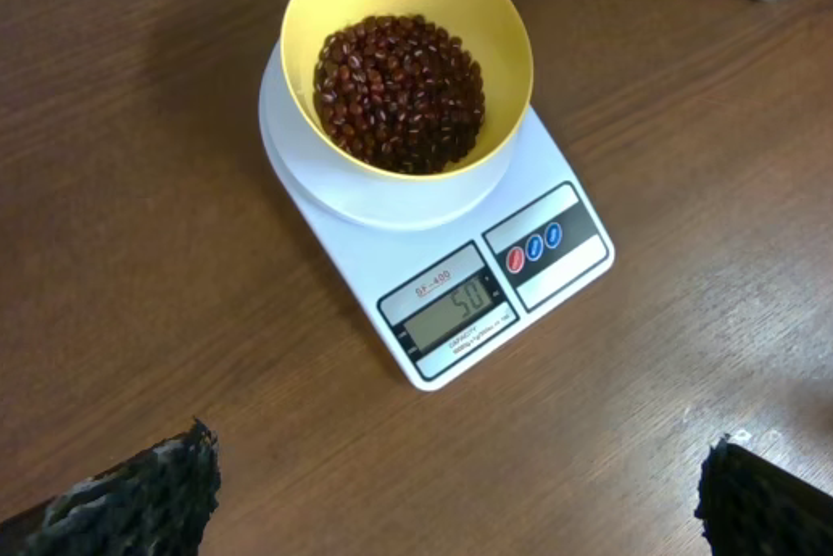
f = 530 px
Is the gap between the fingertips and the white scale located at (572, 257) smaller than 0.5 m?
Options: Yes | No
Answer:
Yes
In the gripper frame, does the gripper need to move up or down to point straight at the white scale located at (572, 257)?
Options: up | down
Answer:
down
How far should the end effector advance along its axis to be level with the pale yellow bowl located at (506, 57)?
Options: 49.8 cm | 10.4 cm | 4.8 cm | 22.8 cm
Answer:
22.8 cm
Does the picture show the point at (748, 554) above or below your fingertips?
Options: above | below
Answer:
below
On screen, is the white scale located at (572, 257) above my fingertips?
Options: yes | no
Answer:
yes
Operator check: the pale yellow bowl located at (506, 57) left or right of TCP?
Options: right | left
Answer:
right
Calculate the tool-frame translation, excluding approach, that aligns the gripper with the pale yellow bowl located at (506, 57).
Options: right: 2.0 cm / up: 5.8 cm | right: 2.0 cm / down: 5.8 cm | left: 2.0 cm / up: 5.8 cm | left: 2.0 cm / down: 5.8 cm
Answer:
right: 2.0 cm / up: 5.8 cm
